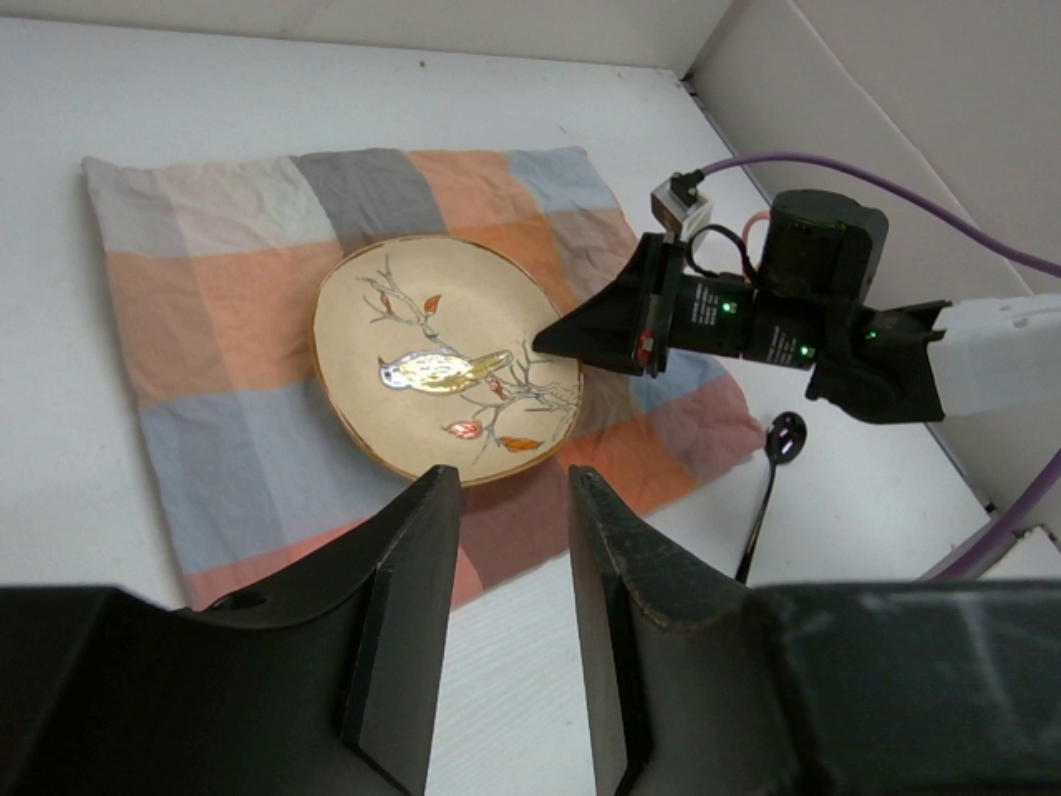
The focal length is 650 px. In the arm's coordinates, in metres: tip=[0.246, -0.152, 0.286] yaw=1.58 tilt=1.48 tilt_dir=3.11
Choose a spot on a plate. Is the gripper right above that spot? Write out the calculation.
Plate: at (425, 322)
Where the gripper would land: (333, 684)
Gap right in the picture ≈ 0.021 m
Gap up in the picture ≈ 0.242 m
Picture right, in the arm's axes = (cos(yaw), sin(yaw)) = (cos(1.58), sin(1.58)) = (-0.009, 1.000)
Picture up, in the arm's axes = (-sin(yaw), cos(yaw)) = (-1.000, -0.009)
Move = gap right × picture right + gap up × picture up = 0.021 × (-0.009, 1.000) + 0.242 × (-1.000, -0.009) = (-0.242, 0.019) m
New position = tip + move = (0.246, -0.152) + (-0.242, 0.019) = (0.004, -0.133) m
Distance to move = √((-0.242)² + 0.019²) = 0.243 m
Lined up (within 0.02 m)? 0.243 ≥ 0.02, so no
